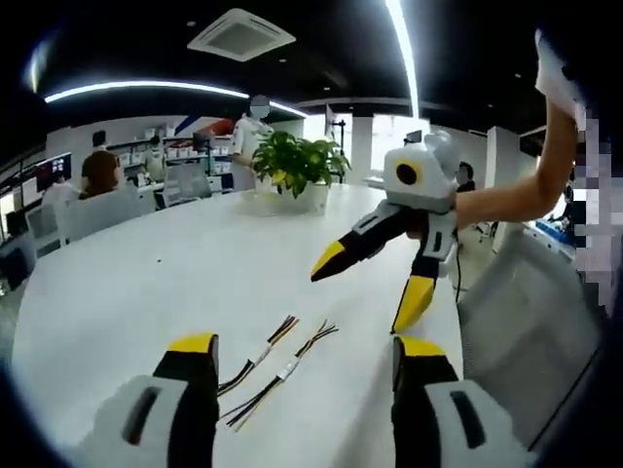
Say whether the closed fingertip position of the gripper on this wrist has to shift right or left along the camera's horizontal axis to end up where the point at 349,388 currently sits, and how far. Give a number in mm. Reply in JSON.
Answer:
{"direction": "right", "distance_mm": 43}

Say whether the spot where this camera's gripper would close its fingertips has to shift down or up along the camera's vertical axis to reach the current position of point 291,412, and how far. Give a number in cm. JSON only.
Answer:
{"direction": "down", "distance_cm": 11.0}

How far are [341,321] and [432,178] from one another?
21.4 cm

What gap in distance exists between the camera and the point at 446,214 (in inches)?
6.90

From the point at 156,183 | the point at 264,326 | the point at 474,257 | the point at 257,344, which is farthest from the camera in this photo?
the point at 156,183

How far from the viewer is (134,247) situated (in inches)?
17.31

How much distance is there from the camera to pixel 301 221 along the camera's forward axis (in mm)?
709

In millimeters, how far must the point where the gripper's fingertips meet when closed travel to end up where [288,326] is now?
149

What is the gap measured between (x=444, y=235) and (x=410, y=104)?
525.3 cm

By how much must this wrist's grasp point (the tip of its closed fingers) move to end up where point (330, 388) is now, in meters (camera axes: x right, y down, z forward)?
(0.022, 0.100, 0.046)

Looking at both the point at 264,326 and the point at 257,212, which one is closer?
the point at 264,326

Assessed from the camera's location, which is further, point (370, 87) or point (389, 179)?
point (370, 87)

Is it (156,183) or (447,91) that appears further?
(447,91)

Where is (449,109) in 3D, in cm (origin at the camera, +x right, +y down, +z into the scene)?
(316.9, -301.0, 317.4)

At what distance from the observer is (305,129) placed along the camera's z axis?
17.803 ft

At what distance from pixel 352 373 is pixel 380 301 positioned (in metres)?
0.148

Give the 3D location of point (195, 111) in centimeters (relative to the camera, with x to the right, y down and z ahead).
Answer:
(-303.9, -338.6, 395.2)

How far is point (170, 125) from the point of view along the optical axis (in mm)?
3613

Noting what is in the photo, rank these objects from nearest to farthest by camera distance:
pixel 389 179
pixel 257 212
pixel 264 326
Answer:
pixel 389 179, pixel 264 326, pixel 257 212

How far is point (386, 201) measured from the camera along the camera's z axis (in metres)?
0.229

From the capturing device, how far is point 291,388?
0.169 metres

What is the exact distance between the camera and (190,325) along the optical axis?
0.233 m

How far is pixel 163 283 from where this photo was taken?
31.1cm

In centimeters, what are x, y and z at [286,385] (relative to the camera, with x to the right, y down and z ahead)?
(-2.5, 14.8, 17.2)

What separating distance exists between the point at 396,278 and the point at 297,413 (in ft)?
1.028

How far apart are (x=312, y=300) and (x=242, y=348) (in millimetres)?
134

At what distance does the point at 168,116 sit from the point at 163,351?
224.91 inches
